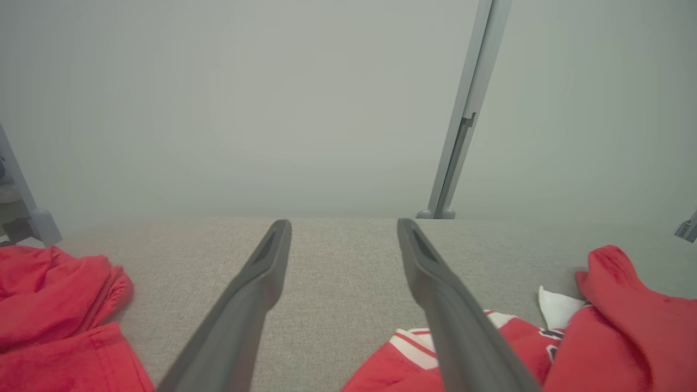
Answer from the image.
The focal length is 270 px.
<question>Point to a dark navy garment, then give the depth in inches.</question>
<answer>I'd need a view that shows the dark navy garment, and this one doesn't.</answer>
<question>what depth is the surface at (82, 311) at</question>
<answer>Roughly 7.2 inches from the viewpoint.</answer>
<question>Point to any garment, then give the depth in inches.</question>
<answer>(626, 327), 7.3 inches</answer>
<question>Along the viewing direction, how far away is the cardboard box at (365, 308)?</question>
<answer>This image doesn't seem to have a cardboard box in it.</answer>
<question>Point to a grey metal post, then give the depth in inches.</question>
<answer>(463, 109), 24.7 inches</answer>
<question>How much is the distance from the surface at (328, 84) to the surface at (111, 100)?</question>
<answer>Looks like 16.9 inches.</answer>
